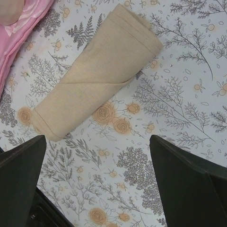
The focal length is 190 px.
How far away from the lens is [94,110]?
12.95 inches

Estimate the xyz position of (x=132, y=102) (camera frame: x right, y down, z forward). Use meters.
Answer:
(0.033, -0.020, 0.330)

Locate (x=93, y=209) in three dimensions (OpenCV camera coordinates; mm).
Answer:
(-42, 202, 383)

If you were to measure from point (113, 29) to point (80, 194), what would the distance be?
1.057 feet

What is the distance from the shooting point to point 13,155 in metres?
0.09

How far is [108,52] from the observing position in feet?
0.99

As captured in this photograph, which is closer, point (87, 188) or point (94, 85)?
point (94, 85)

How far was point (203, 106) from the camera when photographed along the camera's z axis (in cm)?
30.8

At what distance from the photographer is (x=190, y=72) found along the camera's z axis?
30.4 centimetres

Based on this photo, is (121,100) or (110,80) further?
(121,100)

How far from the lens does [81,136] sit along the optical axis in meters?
0.36

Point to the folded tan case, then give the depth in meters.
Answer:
[98,71], 0.311 meters

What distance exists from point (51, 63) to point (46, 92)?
59 millimetres

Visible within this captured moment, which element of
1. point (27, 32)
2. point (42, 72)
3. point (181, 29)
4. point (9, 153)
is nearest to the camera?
point (9, 153)

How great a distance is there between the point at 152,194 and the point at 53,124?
0.751 feet

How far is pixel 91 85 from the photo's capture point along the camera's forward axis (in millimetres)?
313

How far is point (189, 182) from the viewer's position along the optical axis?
8.7 cm

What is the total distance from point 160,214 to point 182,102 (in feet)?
0.70
